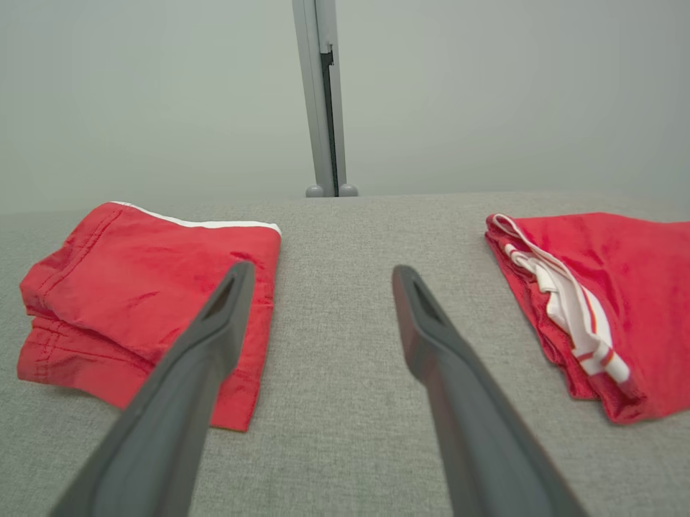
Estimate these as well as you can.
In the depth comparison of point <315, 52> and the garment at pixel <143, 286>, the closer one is the garment at pixel <143, 286>.
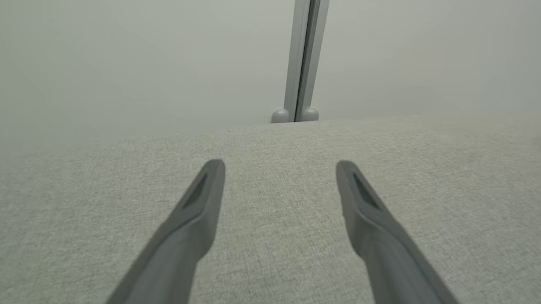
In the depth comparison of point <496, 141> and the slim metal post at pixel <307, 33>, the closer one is point <496, 141>.
